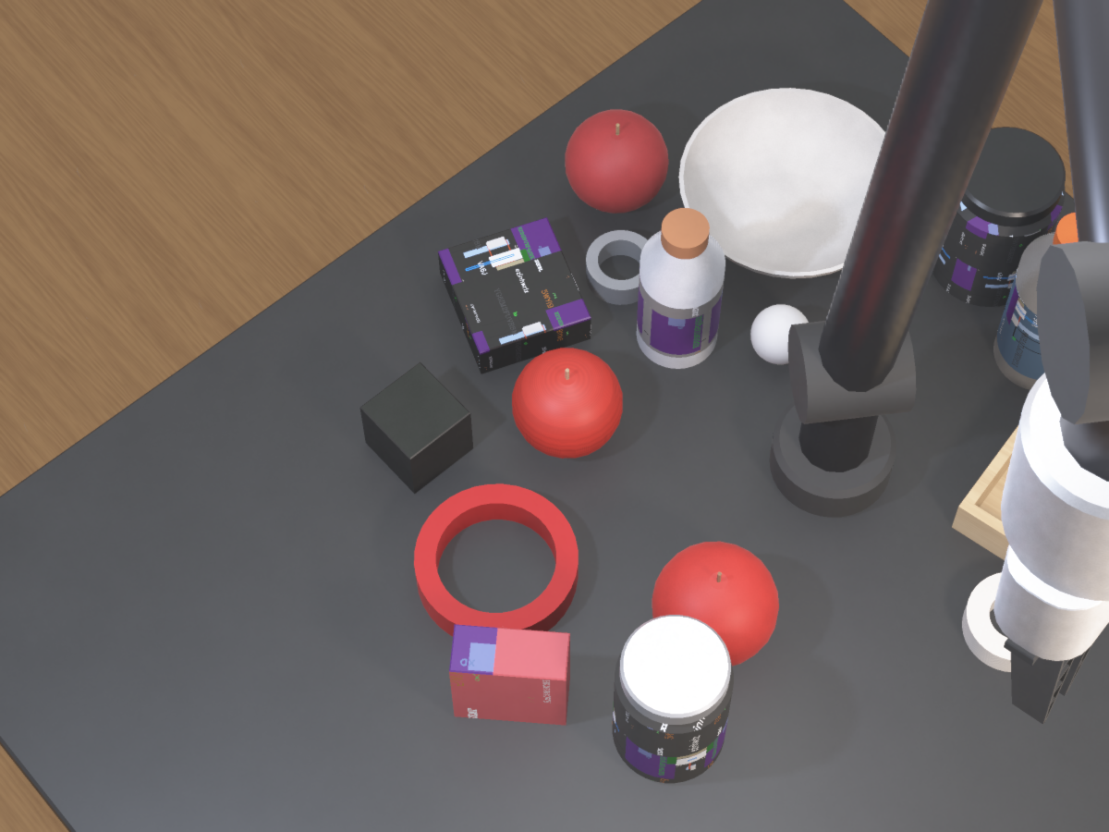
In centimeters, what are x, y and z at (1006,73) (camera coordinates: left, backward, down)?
(-19.9, -102.3, -15.1)

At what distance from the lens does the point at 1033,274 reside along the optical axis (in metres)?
1.46

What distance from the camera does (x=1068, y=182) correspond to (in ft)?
7.97

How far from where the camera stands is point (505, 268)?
1.56m

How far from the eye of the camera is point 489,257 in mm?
1560

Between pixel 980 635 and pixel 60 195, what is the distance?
1311 mm

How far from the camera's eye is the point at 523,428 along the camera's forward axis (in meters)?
1.49

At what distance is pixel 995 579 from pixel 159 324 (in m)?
1.14

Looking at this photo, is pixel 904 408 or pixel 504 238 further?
pixel 504 238

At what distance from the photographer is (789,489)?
148.9cm

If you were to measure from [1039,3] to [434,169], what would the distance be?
1506mm

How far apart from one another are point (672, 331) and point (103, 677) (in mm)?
423

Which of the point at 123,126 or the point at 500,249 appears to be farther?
the point at 123,126

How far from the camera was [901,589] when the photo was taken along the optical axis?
1.48 metres

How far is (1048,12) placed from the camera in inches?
99.86

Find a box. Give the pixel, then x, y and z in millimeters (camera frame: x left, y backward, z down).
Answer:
(510, 674), at (26, -1369, 152)

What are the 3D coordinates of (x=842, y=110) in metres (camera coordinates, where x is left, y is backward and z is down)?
(-0.199, -1.607, -0.211)
